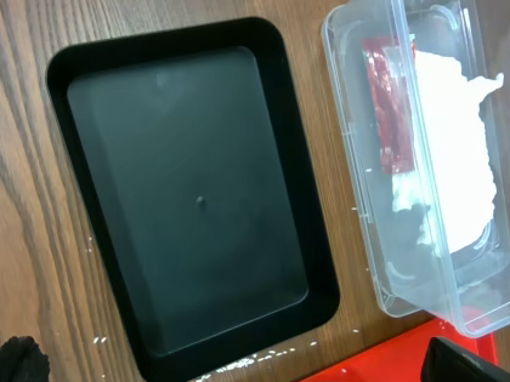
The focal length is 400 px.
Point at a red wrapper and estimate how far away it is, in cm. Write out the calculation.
Location: (378, 70)
Opposite edges: (380, 38), (401, 171)
Apparent span = sqrt((401 - 380)^2 + (171 - 38)^2) = 135 px
True span: about 13.3 cm
Distance from the camera = focal length * true span / apparent span = 400 * 13.3 / 135 = 39.4 cm
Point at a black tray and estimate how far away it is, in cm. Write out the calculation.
Location: (174, 98)
Opposite edges: (157, 32), (239, 357)
Apparent span = sqrt((239 - 157)^2 + (357 - 32)^2) = 335 px
True span: about 28.5 cm
Distance from the camera = focal length * true span / apparent span = 400 * 28.5 / 335 = 34.0 cm
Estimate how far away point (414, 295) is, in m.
0.395
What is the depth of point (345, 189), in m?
0.400
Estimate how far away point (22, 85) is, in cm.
30.4
